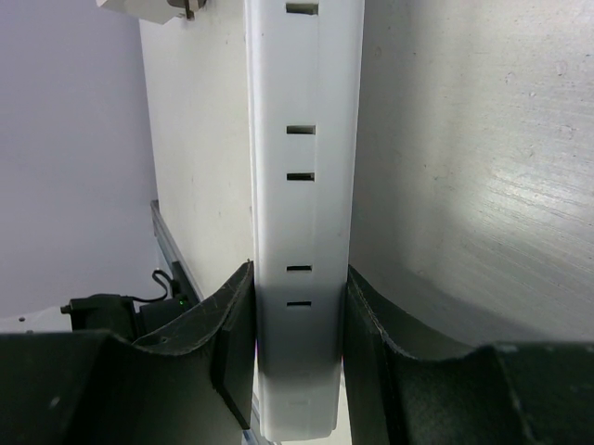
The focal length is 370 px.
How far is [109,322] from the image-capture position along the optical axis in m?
0.41

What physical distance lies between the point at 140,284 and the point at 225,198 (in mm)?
545

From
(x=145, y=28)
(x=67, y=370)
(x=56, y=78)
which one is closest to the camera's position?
(x=67, y=370)

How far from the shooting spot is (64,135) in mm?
579

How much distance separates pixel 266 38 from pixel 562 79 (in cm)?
7.2

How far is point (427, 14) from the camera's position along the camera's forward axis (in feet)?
0.36

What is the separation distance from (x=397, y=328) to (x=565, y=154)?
0.187ft

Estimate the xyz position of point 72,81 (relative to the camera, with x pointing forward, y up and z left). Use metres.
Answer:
(0.554, 0.227, 0.356)

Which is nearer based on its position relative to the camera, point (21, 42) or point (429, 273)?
point (429, 273)

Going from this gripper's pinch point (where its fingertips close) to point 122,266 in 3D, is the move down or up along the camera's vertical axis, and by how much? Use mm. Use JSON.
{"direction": "down", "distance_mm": 58}

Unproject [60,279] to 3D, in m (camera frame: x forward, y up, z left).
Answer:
(0.671, -0.095, 0.453)

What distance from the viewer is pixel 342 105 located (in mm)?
103

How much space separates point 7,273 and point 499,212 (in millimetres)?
772

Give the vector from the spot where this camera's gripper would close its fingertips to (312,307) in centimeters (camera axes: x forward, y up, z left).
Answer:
(-2.7, -0.9, -0.4)

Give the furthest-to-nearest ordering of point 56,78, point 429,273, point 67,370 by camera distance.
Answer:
1. point 56,78
2. point 429,273
3. point 67,370

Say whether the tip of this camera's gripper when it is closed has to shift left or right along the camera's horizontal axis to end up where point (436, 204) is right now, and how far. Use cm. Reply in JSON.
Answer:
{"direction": "right", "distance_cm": 4.5}

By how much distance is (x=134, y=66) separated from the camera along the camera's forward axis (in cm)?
58.6

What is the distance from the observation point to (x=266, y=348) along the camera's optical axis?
126mm

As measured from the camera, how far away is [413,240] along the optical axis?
132 millimetres

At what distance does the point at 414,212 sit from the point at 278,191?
0.169ft

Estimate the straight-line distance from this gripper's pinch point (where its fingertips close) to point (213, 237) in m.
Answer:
0.24

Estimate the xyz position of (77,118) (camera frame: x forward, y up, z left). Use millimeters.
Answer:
(578, 177, 363)

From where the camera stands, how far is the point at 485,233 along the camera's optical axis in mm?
107

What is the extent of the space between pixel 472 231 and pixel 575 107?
0.137 ft

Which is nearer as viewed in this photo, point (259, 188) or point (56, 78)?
point (259, 188)

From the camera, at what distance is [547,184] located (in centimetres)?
9.0

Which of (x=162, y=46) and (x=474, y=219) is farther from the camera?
(x=162, y=46)
